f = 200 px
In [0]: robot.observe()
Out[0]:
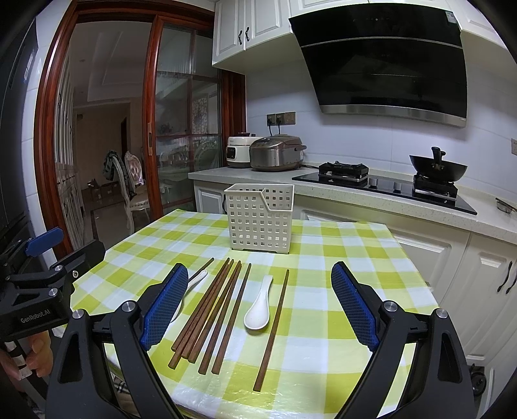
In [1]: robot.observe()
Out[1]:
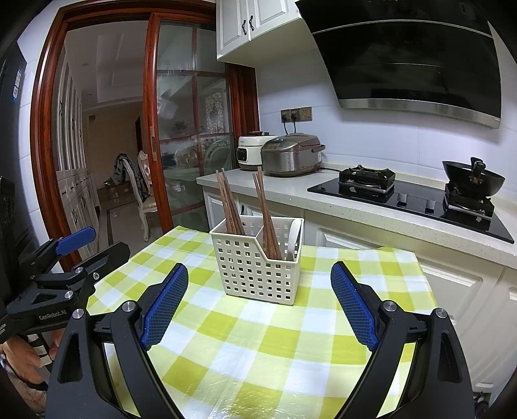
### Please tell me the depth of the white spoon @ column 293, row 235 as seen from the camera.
13.9 in

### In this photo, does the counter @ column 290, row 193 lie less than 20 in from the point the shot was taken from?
Nope

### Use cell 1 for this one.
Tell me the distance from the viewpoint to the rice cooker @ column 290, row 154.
37.1 in

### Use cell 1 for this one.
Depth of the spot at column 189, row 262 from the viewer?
19.9 in

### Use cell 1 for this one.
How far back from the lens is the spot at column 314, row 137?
39.8 in

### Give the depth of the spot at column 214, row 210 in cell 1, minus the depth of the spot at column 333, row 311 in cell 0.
37.1 in

